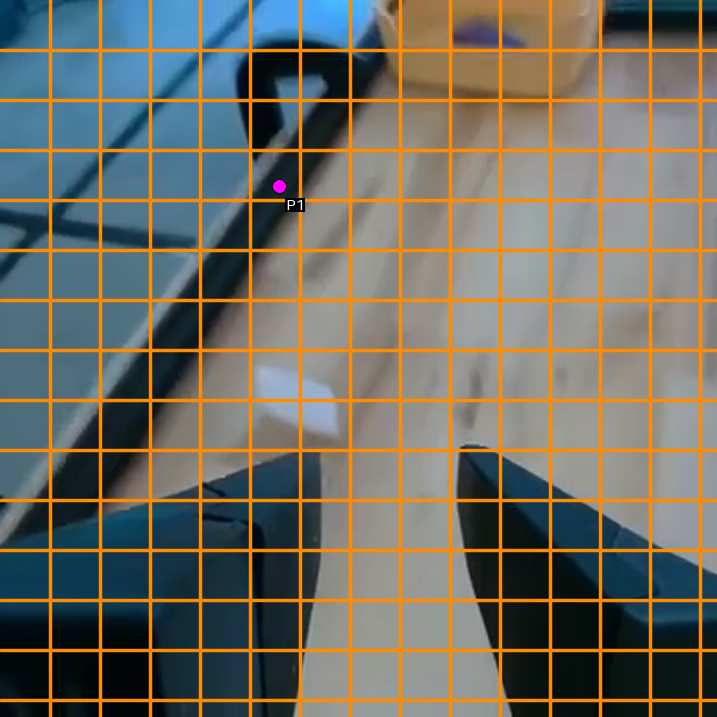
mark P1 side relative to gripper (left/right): left
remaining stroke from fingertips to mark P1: 0.336m
